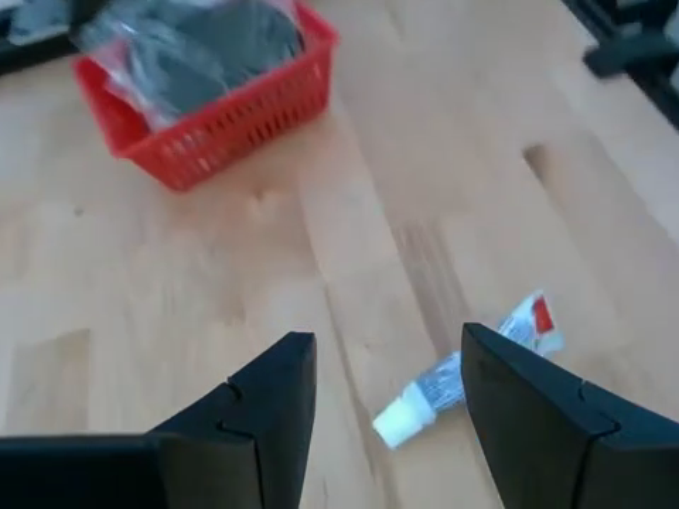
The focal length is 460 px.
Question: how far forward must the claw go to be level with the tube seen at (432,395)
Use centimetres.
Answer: 7.3 cm

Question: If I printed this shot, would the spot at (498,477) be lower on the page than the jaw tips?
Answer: yes

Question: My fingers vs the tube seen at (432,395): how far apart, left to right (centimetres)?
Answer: right: 2.9 cm

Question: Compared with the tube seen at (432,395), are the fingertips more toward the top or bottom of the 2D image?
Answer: top

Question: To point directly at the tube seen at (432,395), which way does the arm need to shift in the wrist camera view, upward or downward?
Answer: down

